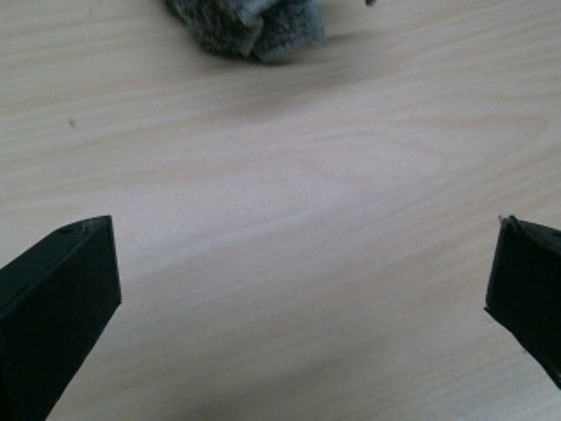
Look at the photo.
Tell me which of pixel (x=307, y=260) and the cloth at pixel (x=248, y=27) is more distant from the lens.
Answer:
The cloth at pixel (x=248, y=27) is the farther one.
Please report the distance between the lens and pixel (x=460, y=156). Use centimeters.
Answer:
Estimated at 17.3 cm.
How much is the distance from pixel (x=220, y=179) to pixel (x=460, y=156)? Use centimeters.
Answer:
They're about 10.8 cm apart.
How do pixel (x=374, y=72) and pixel (x=263, y=348) compare, which is closer to the camera?
Answer:
Pixel (x=263, y=348) is nearer.
Say which is more distant from the camera: pixel (x=188, y=107) or pixel (x=319, y=371).
Answer:
That would be pixel (x=188, y=107).
How far does pixel (x=220, y=179) lie from the point of view of this shot? Use centimeters.
Answer:
Close to 16.0 cm.
Distance from the cloth at pixel (x=248, y=27) to pixel (x=263, y=348)? Use centimeters.
Answer:
About 13.4 cm.
